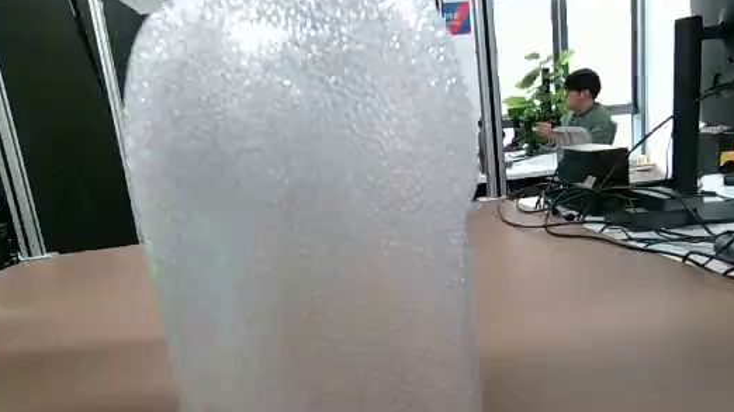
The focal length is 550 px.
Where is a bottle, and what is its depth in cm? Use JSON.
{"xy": [317, 272], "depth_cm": 11.3}
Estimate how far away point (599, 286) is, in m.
0.601
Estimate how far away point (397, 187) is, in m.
0.113
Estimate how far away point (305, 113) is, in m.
0.105
